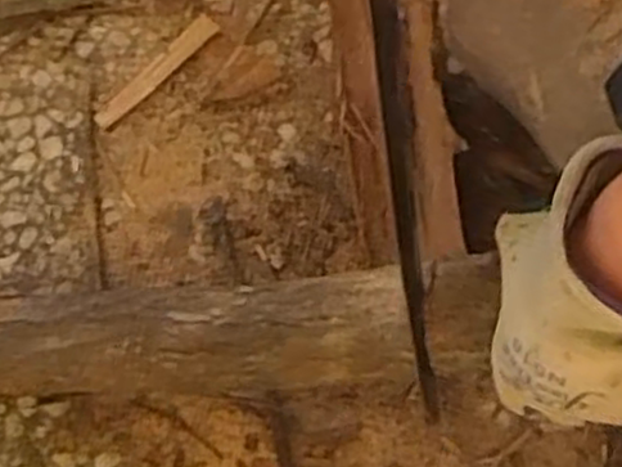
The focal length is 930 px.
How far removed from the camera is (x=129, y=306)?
0.501 m

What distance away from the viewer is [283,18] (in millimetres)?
652

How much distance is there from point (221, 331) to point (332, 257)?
0.135 metres

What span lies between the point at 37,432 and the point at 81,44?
0.866ft

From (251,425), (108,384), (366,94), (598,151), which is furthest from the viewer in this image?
(366,94)

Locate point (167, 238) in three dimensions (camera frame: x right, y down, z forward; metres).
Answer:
(-0.092, 0.003, 0.600)

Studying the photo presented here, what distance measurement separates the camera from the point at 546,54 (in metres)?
0.495

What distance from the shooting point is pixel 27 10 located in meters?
0.649

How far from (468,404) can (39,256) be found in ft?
0.937

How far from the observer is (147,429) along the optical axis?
1.835 ft

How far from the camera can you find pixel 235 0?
65.6 centimetres

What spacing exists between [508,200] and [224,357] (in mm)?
240

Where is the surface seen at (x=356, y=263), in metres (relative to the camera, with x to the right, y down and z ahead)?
(0.029, 0.019, 0.589)

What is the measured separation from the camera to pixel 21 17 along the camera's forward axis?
0.647 m

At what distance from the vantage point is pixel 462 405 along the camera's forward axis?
0.566 meters

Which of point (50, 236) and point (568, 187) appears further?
point (50, 236)

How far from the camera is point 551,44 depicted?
19.43 inches

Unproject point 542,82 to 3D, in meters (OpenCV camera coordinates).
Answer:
(0.124, -0.080, 0.497)

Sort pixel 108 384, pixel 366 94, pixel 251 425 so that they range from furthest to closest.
pixel 366 94 → pixel 251 425 → pixel 108 384

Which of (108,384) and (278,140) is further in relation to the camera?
(278,140)

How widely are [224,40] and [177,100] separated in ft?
0.176

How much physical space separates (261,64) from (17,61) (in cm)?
16.7

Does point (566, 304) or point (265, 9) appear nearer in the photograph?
point (566, 304)
